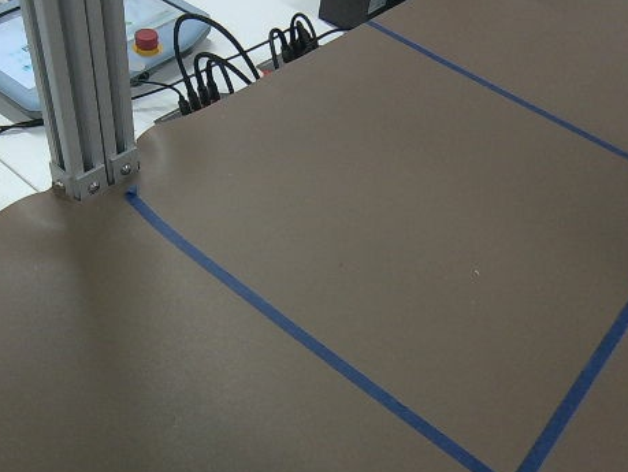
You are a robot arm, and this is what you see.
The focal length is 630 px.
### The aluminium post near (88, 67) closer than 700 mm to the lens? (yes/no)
Yes

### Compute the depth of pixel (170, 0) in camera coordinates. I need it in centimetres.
89.8

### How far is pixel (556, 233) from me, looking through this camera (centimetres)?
56.0

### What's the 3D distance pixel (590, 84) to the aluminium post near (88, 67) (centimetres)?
55.7

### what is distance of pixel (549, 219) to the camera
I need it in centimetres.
57.2

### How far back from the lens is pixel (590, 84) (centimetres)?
74.4

